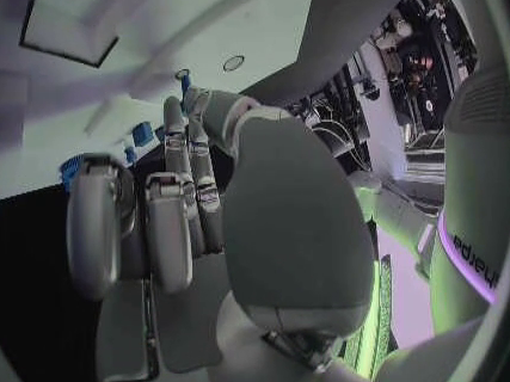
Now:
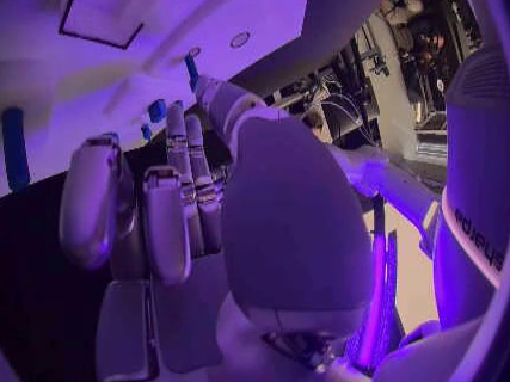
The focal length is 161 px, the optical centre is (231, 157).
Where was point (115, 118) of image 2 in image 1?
[95, 139]
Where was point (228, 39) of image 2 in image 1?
[221, 62]
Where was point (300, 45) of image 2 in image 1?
[296, 69]
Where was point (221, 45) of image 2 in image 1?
[212, 68]
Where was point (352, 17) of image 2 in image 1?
[349, 40]
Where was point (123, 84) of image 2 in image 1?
[103, 104]
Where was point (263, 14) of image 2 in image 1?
[259, 36]
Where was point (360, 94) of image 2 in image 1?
[351, 119]
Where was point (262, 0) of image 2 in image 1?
[259, 20]
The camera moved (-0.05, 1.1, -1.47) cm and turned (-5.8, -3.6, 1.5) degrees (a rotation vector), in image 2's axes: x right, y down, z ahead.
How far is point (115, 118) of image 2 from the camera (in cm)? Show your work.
Match in image 1: (95, 139)
Lens distortion: too large to triangulate
Estimated depth ≈ 16.6 cm
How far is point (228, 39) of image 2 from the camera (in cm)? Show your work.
Match in image 1: (221, 62)
Lens distortion: too large to triangulate
Estimated depth ≈ 14.3 cm
